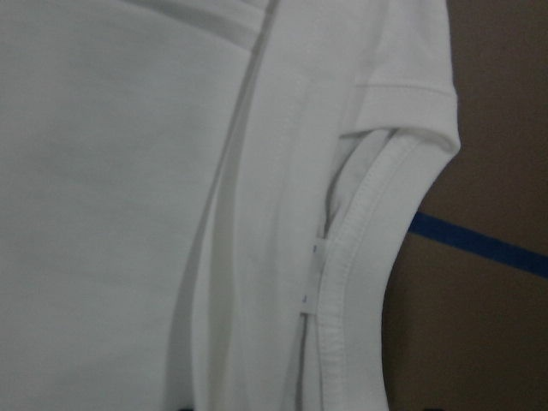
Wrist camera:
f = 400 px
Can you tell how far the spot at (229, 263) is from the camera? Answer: I'd estimate 5.7 inches.
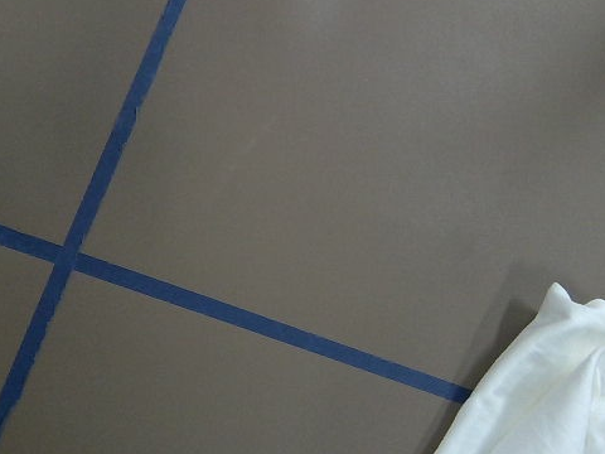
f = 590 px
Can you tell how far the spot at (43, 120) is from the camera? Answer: I'd estimate 12.4 inches.
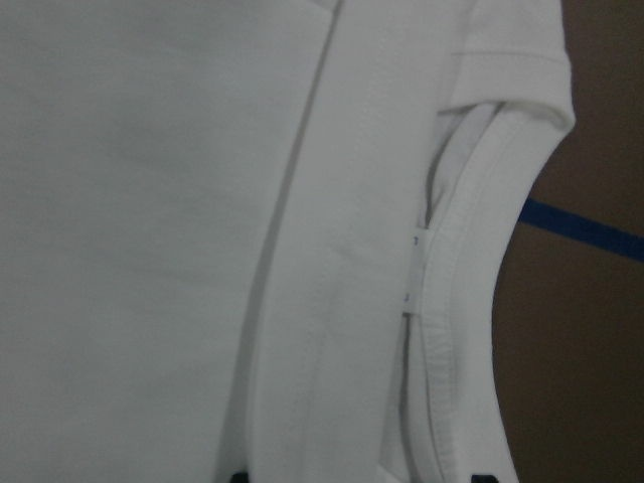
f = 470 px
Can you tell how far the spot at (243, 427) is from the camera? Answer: I'd estimate 5.6 inches.
